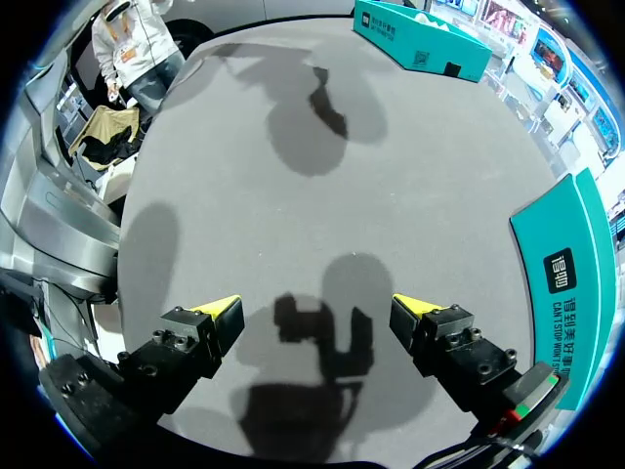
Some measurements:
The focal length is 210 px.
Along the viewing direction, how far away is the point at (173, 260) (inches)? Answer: 8.4 inches
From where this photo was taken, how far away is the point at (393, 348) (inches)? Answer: 6.8 inches
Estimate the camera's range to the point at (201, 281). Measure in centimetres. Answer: 20.3 centimetres
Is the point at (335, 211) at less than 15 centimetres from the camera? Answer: no
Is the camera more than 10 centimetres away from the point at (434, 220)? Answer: yes
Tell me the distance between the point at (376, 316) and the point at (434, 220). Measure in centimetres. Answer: 13.2 centimetres
